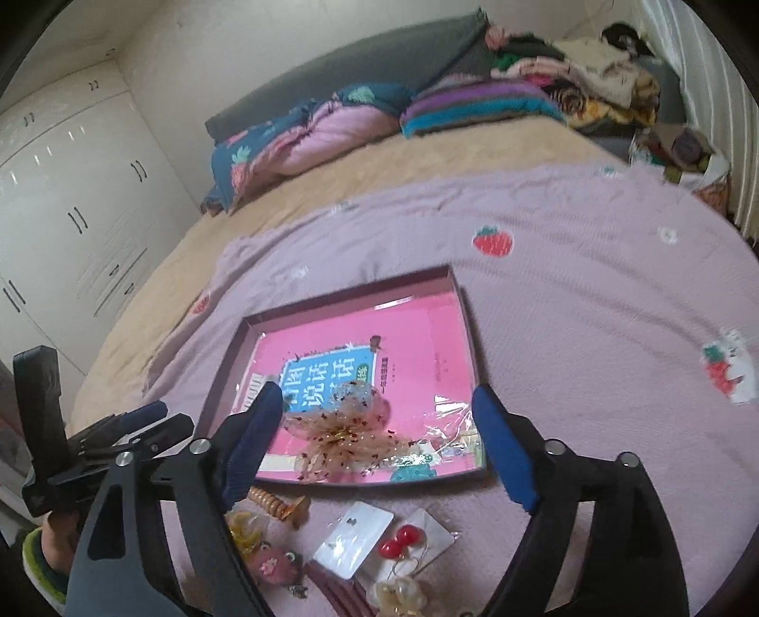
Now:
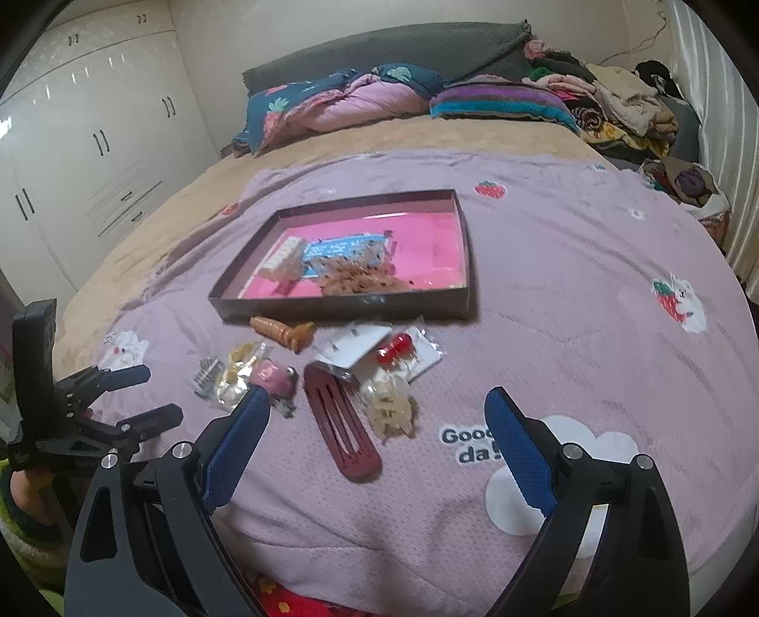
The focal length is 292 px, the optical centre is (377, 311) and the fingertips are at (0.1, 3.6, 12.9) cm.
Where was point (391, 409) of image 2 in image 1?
[402, 611]
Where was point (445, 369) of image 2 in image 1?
[460, 553]
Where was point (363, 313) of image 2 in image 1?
[359, 489]
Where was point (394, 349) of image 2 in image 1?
[400, 544]
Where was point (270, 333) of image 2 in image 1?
[262, 506]
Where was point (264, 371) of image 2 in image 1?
[264, 565]
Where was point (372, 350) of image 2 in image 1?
[374, 549]
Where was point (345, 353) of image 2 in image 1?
[344, 556]
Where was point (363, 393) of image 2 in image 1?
[370, 596]
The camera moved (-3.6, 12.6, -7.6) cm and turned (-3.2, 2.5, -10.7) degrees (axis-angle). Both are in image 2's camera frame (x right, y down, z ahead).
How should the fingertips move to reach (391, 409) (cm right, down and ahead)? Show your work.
Match in image 1: (402, 611)
Lens distortion: too large to triangulate
Estimated depth ≈ 20.5 cm
Right of the camera ≈ 1.1 cm
Down from the camera ≈ 7.1 cm
From the fingertips = (right, down, depth) − fingertips = (1.1, 7.1, 20.5) − (0.1, 3.6, 12.9) = (1.0, 3.5, 7.6) cm
Between the fingers? no
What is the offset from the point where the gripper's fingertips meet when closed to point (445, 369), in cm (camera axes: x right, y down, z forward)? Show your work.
Match in image 1: (460, 553)
Lens distortion: too large to triangulate
Estimated depth ≈ 23.8 cm
Right of the camera ≈ 5.8 cm
Down from the camera ≈ 4.9 cm
From the fingertips = (right, down, depth) − fingertips = (5.8, 4.9, 23.8) − (0.1, 3.6, 12.9) = (5.7, 1.3, 10.9) cm
Between the fingers? no
